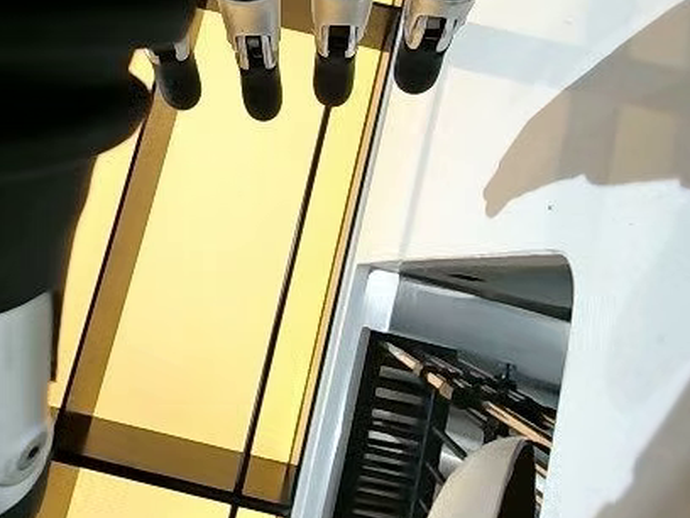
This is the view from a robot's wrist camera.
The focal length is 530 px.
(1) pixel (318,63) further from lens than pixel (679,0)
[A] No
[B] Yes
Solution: [B] Yes
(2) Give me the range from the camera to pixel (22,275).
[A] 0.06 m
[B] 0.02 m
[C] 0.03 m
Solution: [A] 0.06 m
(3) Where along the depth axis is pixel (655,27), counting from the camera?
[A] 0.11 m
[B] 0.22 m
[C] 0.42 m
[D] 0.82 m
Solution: [A] 0.11 m
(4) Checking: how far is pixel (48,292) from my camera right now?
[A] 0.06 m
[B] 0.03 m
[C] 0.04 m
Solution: [A] 0.06 m
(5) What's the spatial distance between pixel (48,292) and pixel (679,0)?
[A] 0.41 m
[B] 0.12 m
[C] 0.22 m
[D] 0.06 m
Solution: [B] 0.12 m
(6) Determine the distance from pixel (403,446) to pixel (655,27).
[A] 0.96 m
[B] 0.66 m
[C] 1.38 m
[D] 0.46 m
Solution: [D] 0.46 m
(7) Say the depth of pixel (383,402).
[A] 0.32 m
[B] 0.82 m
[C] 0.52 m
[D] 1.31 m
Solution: [C] 0.52 m
